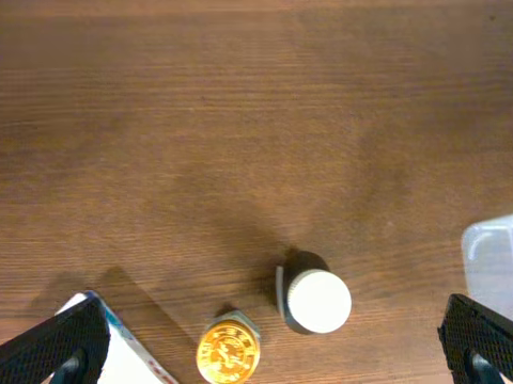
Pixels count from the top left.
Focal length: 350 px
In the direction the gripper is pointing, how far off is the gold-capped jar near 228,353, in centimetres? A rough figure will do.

8 centimetres

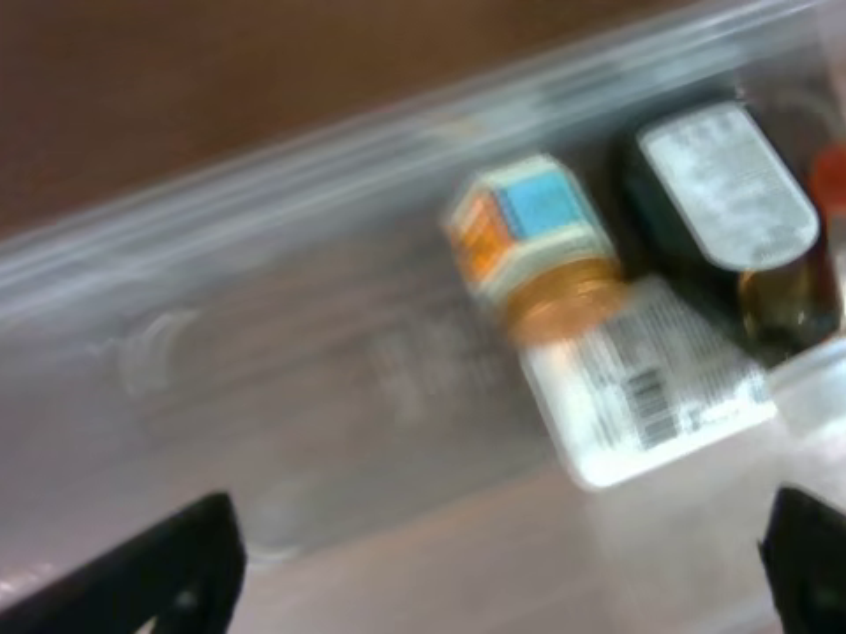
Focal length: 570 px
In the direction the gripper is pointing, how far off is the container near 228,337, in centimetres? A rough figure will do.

11 centimetres

